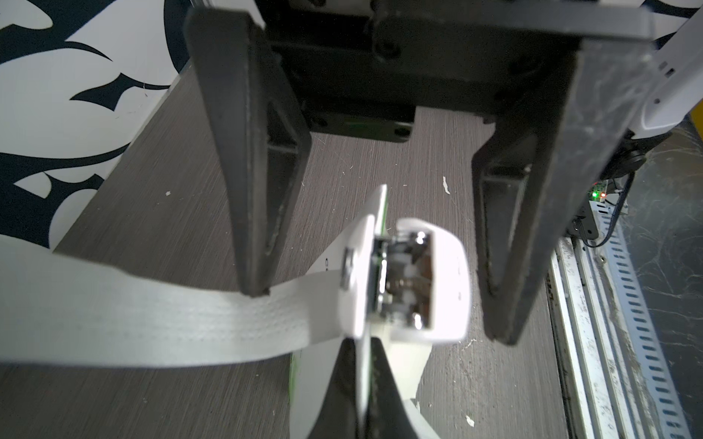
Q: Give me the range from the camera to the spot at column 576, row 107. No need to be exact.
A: 60 millimetres
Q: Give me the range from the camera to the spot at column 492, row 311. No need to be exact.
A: 80 millimetres
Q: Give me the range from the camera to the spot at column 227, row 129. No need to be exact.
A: 68 millimetres
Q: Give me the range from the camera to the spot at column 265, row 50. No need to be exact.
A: 71 millimetres
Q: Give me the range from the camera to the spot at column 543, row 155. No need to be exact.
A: 67 millimetres
